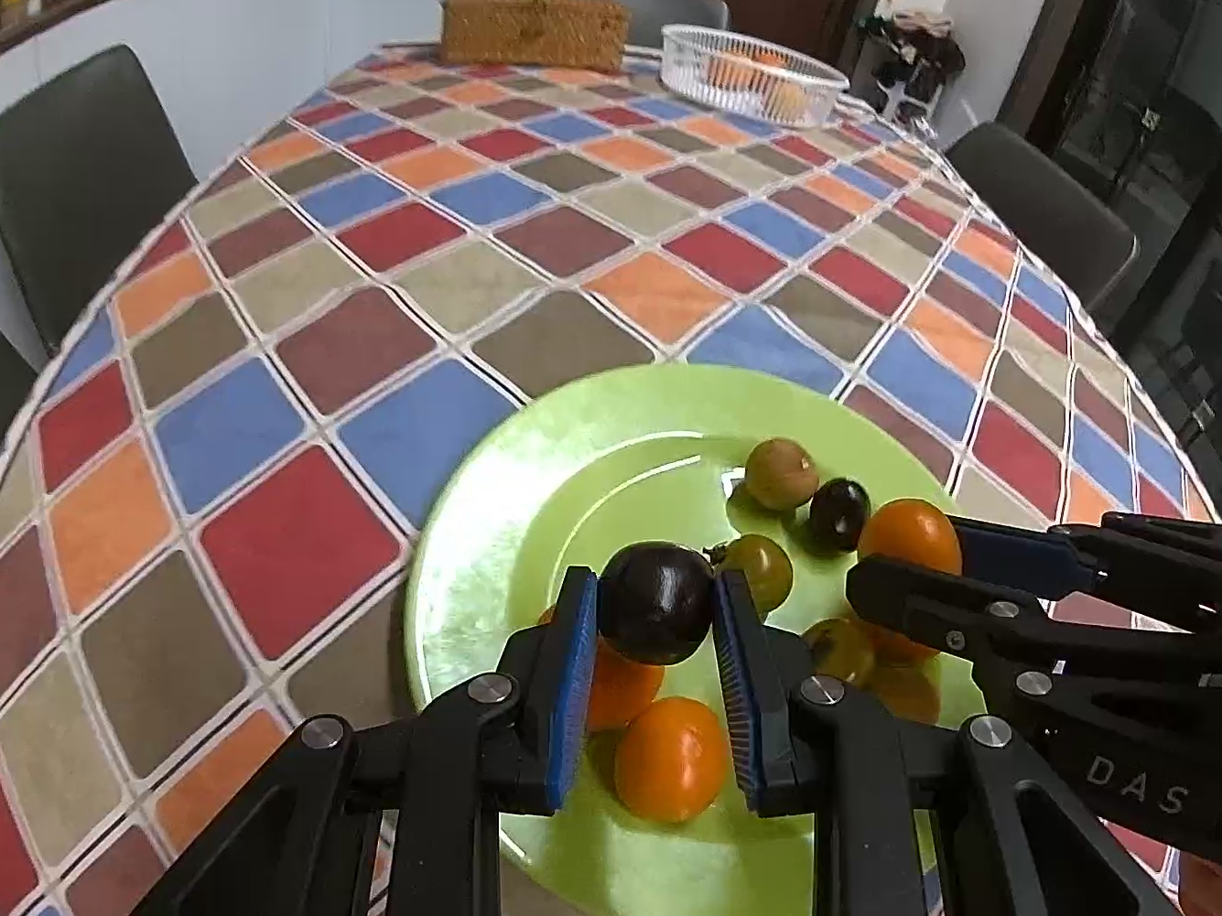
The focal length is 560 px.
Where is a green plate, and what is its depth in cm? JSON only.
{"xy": [617, 458], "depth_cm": 21.6}
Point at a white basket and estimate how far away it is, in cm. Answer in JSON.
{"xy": [708, 65], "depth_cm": 56.2}
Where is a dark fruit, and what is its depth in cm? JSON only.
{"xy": [653, 586], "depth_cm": 11.1}
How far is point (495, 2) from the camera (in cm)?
54.3
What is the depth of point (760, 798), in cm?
6.3
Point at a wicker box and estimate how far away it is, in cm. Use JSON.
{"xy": [485, 27], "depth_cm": 56.7}
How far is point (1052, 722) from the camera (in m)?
0.067
